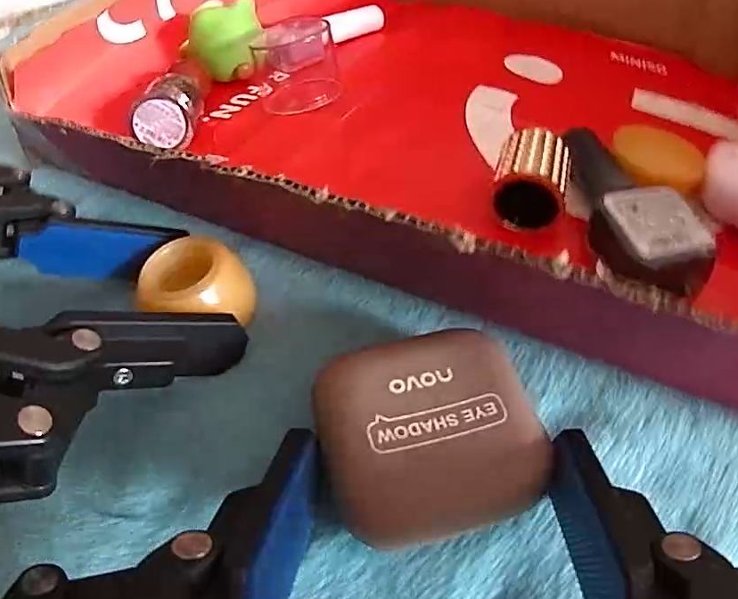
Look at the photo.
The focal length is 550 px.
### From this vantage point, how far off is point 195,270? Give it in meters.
0.157m

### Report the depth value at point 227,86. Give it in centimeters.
26.3cm

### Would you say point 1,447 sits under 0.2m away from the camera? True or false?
True

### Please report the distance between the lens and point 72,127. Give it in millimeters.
172mm

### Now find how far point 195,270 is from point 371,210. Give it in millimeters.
63mm

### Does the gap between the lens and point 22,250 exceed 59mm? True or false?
True

